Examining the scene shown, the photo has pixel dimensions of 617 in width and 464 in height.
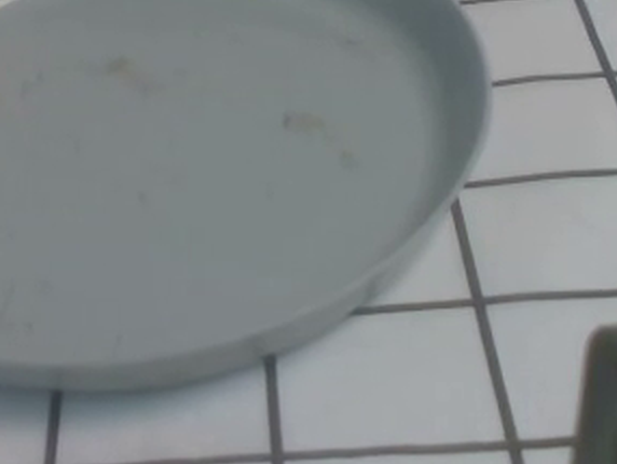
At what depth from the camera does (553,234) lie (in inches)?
12.73

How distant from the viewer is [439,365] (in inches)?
11.64

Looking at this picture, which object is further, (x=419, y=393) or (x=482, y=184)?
(x=482, y=184)

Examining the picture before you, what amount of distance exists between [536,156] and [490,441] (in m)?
0.092

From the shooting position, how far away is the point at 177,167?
346 mm

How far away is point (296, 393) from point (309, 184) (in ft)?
0.217

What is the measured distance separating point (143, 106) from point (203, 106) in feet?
0.057

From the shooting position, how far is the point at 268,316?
0.305 m

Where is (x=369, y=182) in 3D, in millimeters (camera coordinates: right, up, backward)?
(16, 13, -336)

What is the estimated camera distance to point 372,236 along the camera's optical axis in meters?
0.321

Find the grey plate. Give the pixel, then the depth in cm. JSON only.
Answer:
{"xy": [126, 137], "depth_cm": 35.6}

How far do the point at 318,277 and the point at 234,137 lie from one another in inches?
2.31

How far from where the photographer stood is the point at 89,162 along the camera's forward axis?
1.147 feet

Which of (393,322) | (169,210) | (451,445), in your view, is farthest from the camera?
(169,210)

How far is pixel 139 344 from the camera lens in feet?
0.989

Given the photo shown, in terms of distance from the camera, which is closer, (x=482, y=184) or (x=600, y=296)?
(x=600, y=296)

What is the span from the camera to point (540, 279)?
1.025ft

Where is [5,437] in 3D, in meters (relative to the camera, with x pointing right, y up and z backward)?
(-0.067, -0.046, -0.287)
